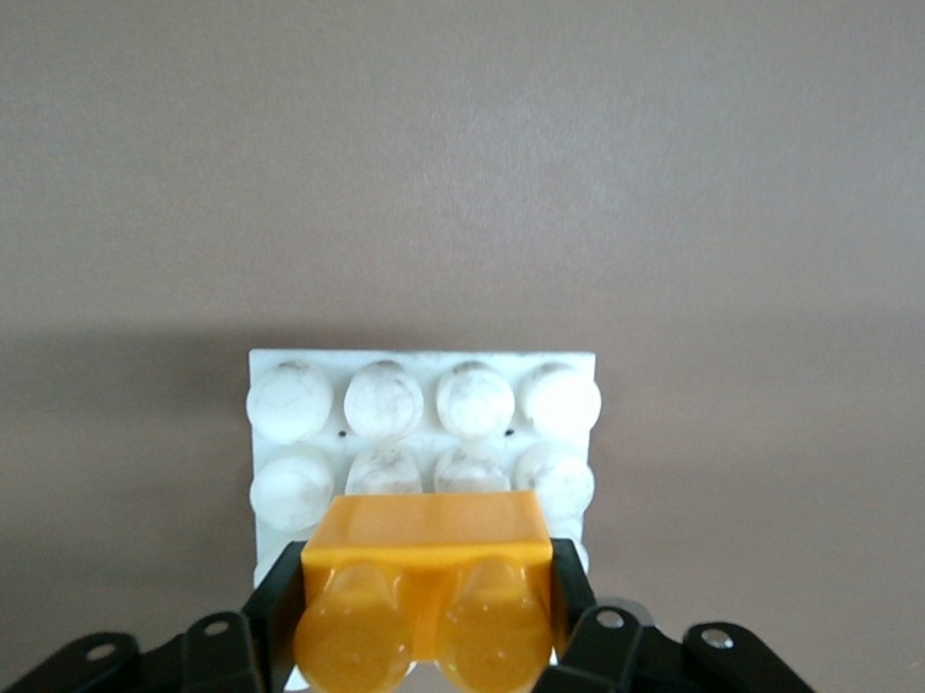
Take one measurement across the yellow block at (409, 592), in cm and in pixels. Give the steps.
Physical size ≈ 5.8 cm
Endpoints: (307, 592), (548, 592)
Size in pixels = 548 - 307 = 241 px
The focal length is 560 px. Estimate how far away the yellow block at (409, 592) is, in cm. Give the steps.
Depth = focal length × physical size / size in pixels = 560 × 5.8 / 241 = 13.5 cm
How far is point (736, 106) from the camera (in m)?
0.21
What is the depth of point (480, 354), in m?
0.21
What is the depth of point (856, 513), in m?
0.25
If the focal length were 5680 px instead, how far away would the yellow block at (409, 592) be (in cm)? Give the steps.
Depth = focal length × physical size / size in pixels = 5680 × 5.8 / 241 = 136.7 cm
